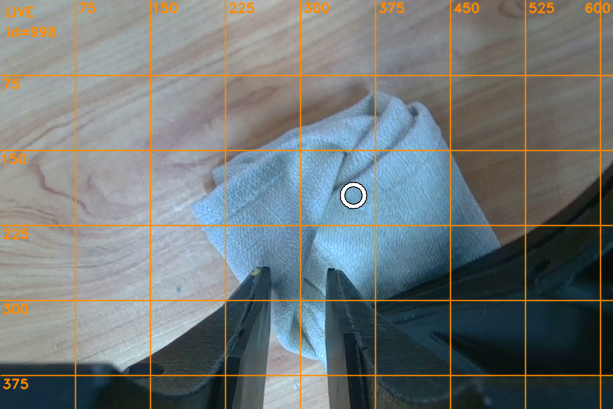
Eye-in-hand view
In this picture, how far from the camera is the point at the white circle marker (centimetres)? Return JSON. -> {"value_cm": 14.8}
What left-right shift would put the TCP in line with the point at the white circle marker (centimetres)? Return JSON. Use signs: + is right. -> {"right_cm": 1.7}
